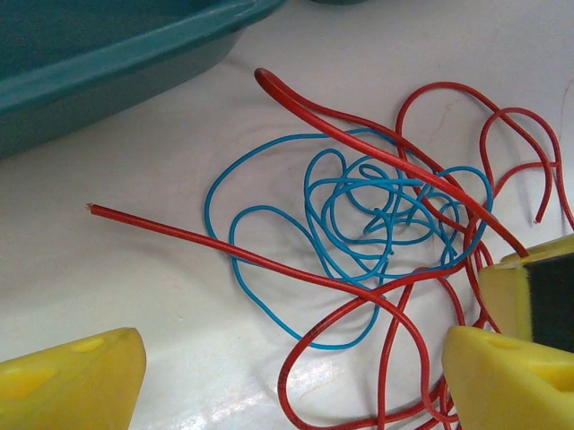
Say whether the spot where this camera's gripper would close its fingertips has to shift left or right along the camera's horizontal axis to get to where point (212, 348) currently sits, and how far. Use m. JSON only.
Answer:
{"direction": "left", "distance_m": 0.031}

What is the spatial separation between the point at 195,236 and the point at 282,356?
0.064 meters

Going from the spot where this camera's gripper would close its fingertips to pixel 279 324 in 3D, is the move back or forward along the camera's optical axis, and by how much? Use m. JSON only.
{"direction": "forward", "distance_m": 0.049}

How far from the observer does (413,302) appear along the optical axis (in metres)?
0.179

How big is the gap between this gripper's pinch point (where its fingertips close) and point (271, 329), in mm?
56

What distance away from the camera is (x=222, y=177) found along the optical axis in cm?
14.2

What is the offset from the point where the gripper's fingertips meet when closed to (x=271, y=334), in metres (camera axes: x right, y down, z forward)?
(-0.008, 0.015, 0.053)

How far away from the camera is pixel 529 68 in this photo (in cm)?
23.3

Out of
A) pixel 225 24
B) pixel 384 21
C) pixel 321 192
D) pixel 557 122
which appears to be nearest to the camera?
pixel 225 24

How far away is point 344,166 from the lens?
0.164m

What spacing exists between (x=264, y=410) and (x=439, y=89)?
18.6 centimetres

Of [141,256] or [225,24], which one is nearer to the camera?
[225,24]

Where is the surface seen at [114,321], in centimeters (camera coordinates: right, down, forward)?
(-6.1, 3.8, 12.4)

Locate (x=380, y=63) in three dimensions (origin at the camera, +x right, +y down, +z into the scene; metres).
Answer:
(0.048, -0.078, 0.181)

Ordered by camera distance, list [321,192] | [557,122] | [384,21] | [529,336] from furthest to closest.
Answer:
[557,122], [384,21], [321,192], [529,336]

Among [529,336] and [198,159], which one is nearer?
[529,336]

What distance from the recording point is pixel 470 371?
0.265 feet

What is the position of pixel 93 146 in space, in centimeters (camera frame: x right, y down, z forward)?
(-6.9, -2.4, 12.4)

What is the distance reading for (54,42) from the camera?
11.8cm

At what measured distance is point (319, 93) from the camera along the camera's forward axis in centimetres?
16.4

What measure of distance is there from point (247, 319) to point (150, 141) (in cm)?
7.9

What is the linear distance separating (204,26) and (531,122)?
238 millimetres

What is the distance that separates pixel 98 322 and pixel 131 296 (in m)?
0.013

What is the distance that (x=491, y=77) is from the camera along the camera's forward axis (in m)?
0.216

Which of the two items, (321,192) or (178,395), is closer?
(178,395)

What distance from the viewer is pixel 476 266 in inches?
7.72

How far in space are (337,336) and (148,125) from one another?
0.392ft
